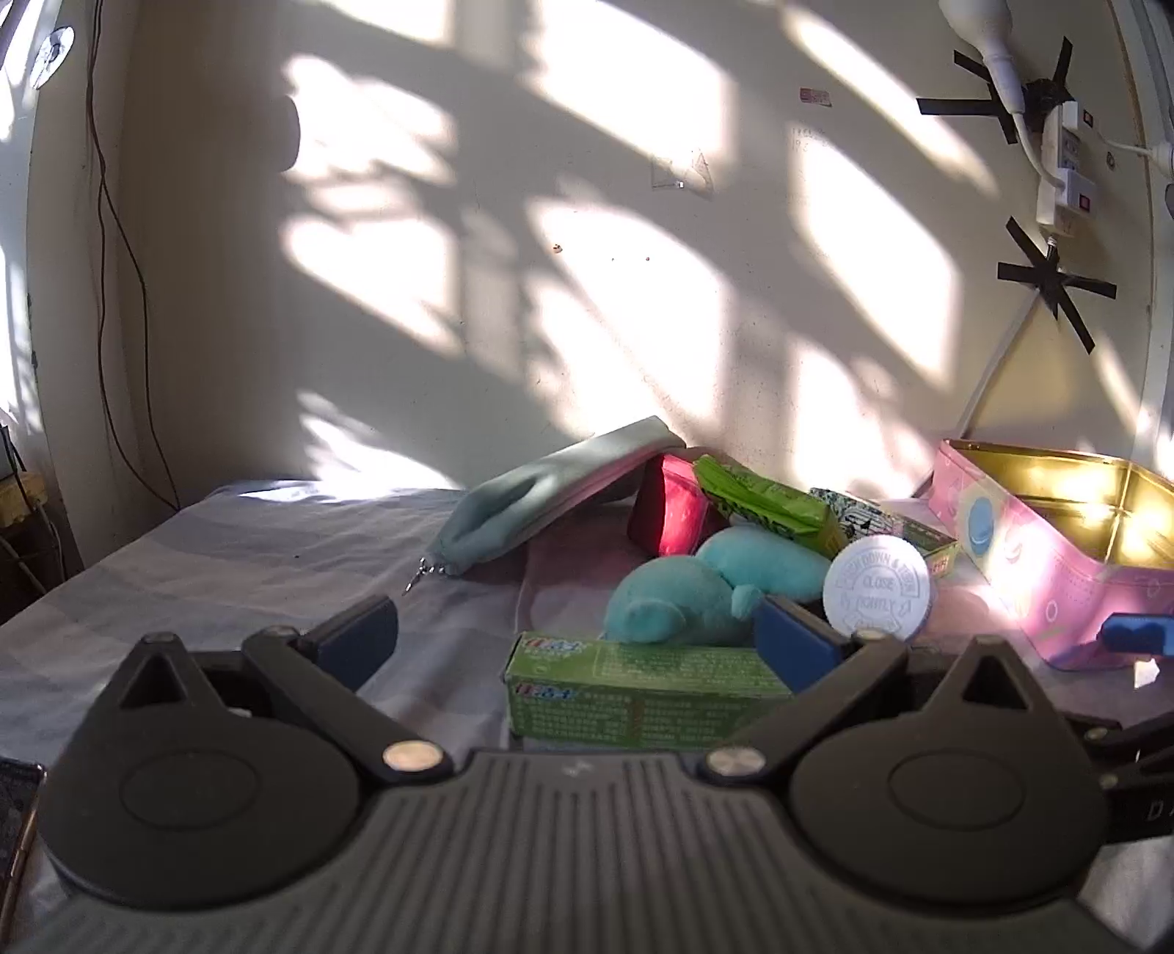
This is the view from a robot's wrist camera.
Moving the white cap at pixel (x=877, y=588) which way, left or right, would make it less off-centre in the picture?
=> Left.
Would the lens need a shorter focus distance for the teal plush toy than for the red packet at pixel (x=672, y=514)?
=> Yes.
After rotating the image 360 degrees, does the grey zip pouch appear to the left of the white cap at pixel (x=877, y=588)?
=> Yes.
